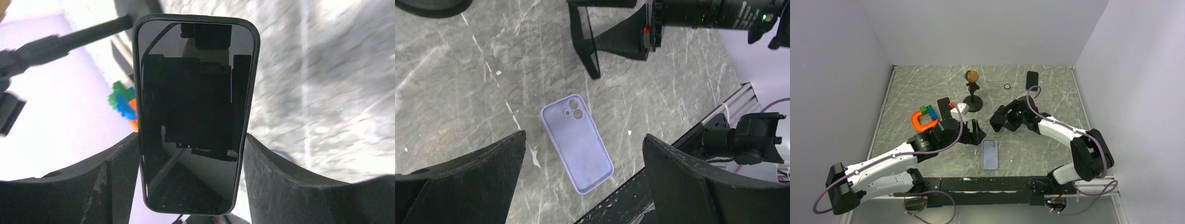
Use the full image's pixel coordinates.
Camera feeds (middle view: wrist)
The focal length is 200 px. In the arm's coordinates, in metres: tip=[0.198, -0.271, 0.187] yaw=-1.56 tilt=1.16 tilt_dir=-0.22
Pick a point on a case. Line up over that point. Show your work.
Case: at (584, 135)
Spot straight below the gripper: (533, 146)
Error right in the picture ≈ 0.081 m
Error up in the picture ≈ 0.020 m
Picture right, in the arm's axes = (cos(yaw), sin(yaw)) = (cos(-1.56), sin(-1.56)) = (0.011, -1.000)
Picture up, in the arm's axes = (-sin(yaw), cos(yaw)) = (1.000, 0.011)
Move = error right * picture right + error up * picture up = 0.081 * (0.011, -1.000) + 0.020 * (1.000, 0.011) = (0.021, -0.081) m
New position = tip + move = (0.198, -0.271) + (0.021, -0.081) = (0.219, -0.352) m
Distance to move = sqrt(0.021^2 + (-0.081)^2) = 0.084 m
Lined up before the move (within 0.02 m)? 0.084 >= 0.02, so no
